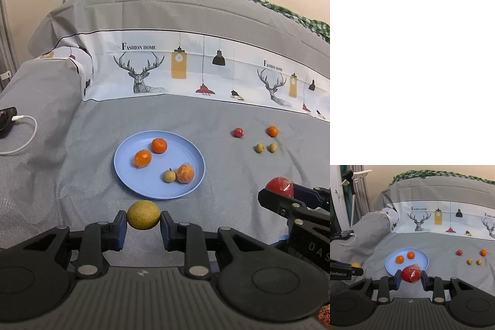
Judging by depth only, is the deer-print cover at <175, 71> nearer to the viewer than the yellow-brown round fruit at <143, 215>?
No
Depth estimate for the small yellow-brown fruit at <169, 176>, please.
39.5 cm
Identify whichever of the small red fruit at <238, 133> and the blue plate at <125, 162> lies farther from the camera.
The small red fruit
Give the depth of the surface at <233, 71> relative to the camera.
71.2 cm
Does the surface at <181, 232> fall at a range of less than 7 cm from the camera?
No
